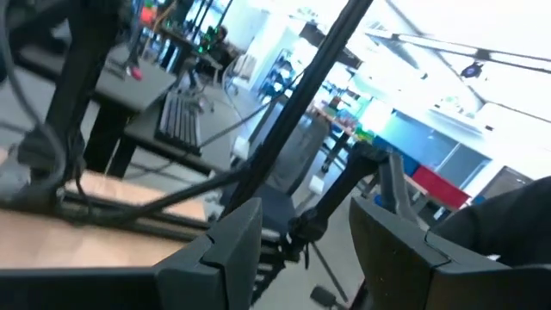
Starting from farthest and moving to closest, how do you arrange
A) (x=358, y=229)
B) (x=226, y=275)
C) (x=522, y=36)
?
(x=522, y=36) > (x=358, y=229) > (x=226, y=275)

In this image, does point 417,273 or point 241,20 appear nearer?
point 417,273

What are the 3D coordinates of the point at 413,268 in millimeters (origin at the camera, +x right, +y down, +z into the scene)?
(31, 25, 64)

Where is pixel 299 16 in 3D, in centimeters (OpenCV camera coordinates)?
(36.1, -237.6, 467.5)

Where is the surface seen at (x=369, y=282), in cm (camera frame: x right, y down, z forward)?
(2.9, 4.0, 8.8)

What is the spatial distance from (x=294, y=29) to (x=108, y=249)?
4.855 m

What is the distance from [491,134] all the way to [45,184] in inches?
221.58

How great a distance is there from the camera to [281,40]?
476.3 centimetres

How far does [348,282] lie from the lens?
2481mm

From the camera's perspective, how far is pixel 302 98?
0.575m

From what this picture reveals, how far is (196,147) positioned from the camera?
0.890 meters

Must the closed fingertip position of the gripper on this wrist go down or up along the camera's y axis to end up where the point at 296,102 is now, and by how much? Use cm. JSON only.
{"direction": "up", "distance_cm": 13.3}

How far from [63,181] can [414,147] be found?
16.864 ft

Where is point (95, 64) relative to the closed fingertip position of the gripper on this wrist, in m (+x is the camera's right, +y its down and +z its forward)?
(-0.290, -0.163, 0.316)

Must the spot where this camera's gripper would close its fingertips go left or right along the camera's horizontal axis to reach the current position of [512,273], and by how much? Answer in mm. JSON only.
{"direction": "right", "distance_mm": 24}

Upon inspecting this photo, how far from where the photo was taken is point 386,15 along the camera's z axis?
13.405 feet

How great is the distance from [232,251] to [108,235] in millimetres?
599

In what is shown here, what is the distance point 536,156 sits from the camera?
4.106m

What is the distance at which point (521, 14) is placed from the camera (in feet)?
9.534

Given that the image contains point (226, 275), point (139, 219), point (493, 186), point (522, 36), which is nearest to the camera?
point (226, 275)

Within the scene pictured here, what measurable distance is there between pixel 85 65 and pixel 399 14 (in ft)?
15.412

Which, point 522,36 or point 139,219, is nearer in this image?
point 139,219

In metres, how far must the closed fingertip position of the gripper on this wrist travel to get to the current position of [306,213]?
0.708

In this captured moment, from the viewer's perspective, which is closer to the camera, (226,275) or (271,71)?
(226,275)

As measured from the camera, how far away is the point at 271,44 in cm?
477.6

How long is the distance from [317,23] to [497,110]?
330.2 cm

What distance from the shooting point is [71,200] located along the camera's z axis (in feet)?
1.807
